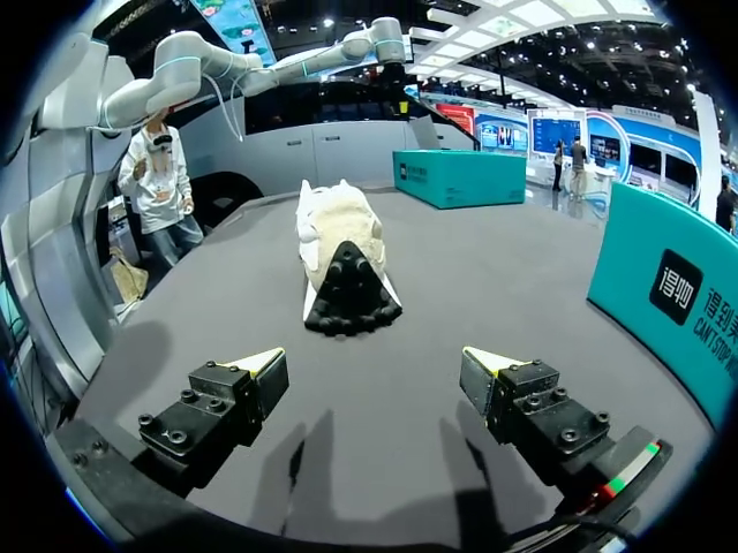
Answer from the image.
range to the shoe seen at (340,255): 18.1cm.
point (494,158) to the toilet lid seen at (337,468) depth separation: Toilet lid not found.
